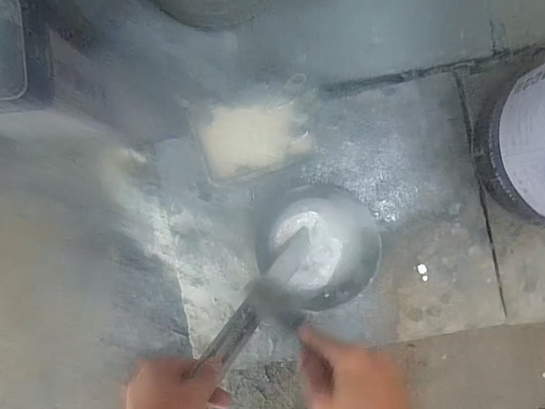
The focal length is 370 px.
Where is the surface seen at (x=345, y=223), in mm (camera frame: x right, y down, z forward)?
(110, 28, 567)

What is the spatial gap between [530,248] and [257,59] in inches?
20.34

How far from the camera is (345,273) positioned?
0.56 metres

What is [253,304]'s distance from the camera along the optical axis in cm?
44.4

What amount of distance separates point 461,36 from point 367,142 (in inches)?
8.38

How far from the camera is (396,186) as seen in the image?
57.6cm

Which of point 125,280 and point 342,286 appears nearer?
point 342,286

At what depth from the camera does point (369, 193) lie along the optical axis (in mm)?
577

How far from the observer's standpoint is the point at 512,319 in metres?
0.57

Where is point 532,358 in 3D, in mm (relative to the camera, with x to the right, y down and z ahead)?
(429, 254, 620)

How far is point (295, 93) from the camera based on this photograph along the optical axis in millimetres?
483

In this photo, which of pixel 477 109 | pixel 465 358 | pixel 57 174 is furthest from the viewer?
pixel 57 174

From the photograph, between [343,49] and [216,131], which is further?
[343,49]

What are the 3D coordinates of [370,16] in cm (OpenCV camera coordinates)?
(15.5, -29.8, 59.4)

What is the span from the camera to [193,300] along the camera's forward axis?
607mm

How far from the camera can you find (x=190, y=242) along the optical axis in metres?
0.61

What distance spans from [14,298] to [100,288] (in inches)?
6.63

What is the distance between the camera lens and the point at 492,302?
1.867 feet

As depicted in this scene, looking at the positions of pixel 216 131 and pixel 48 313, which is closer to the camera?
pixel 216 131

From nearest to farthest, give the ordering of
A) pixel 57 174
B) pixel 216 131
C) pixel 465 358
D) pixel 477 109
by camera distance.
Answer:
pixel 216 131, pixel 477 109, pixel 465 358, pixel 57 174

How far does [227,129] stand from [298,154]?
10.1 centimetres

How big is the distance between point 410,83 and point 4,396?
3.014 feet

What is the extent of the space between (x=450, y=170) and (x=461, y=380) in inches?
13.93
